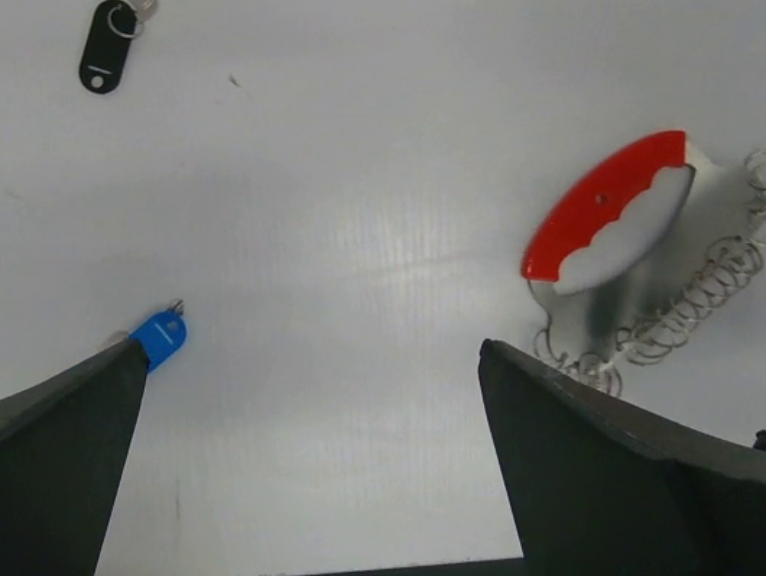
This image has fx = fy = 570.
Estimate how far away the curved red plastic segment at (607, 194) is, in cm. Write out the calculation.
Actual span ~ 11.6 cm
Edge pixels: (522, 272), (677, 131)
Span in pixels = sqrt((677 - 522)**2 + (272 - 131)**2) = 210 px
Distance = focal length * actual span / span in pixels = 570 * 11.6 / 210 = 31.5 cm
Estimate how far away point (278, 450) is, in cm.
31.0
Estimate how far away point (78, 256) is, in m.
0.299
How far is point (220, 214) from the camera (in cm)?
30.1
